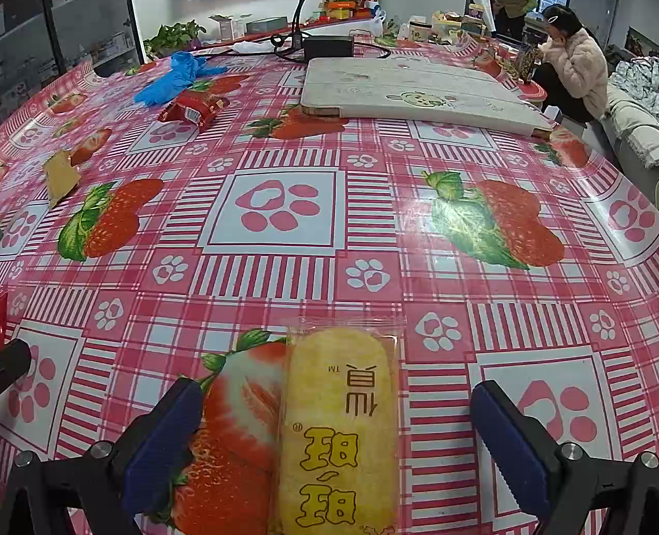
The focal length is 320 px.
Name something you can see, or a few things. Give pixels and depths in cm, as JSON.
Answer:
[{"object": "yellow rice-cracker packet", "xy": [340, 439], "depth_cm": 8.7}]

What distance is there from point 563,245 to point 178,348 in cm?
21.4

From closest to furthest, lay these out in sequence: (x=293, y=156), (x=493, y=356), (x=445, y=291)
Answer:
(x=493, y=356) → (x=445, y=291) → (x=293, y=156)

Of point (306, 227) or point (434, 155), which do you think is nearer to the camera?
point (306, 227)

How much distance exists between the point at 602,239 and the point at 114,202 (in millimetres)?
342

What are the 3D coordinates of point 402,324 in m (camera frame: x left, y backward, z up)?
(-0.030, -0.129, -0.024)

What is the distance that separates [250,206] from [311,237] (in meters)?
0.04

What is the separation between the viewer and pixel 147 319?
13.0 centimetres

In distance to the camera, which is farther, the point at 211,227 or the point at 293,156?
the point at 293,156

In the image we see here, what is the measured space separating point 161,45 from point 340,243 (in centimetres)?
217.0

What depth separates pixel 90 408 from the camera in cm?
10.1

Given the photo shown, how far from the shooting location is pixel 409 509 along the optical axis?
8.2 cm

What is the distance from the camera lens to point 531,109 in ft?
0.89

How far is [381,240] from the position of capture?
0.517 feet

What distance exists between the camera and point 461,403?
4.17 inches

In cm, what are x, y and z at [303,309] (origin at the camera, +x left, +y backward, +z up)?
(1.1, -13.4, -1.8)

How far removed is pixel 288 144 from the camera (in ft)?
0.72

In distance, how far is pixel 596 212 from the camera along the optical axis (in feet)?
0.58
